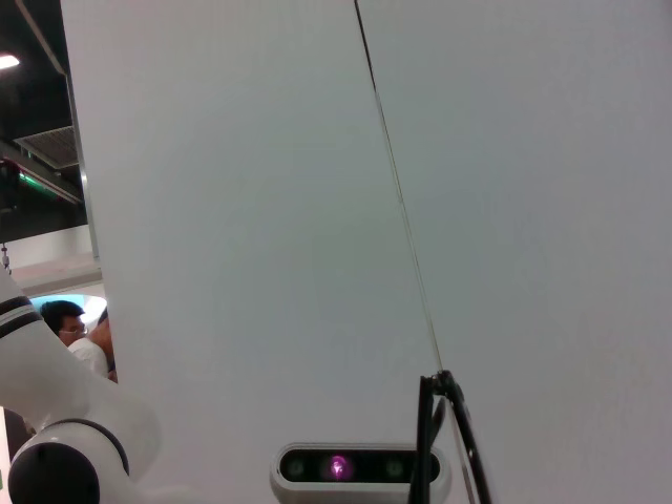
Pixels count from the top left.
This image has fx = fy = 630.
The spot at (22, 55) is how far from the camera?
A: 362 cm
B: 150 cm
C: 233 cm
Answer: A
What is the distance between the camera and the white wall at (264, 210)?
A: 51 cm
B: 31 cm
C: 137 cm
D: 83 cm
Answer: D
Estimate how far from the lens the spot at (381, 252) is.
A: 133 cm
B: 32 cm
C: 82 cm
D: 51 cm
Answer: C
